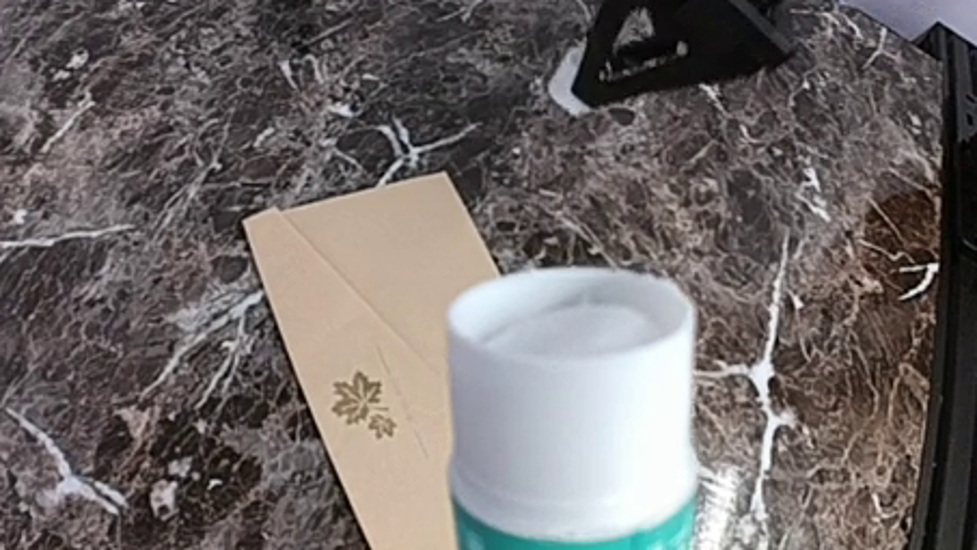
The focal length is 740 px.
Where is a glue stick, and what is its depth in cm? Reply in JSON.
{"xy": [570, 359], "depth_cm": 5.4}
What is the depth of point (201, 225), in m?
0.329
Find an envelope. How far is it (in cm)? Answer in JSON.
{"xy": [365, 272], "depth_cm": 33.3}
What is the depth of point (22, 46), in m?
0.352
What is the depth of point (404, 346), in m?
0.319
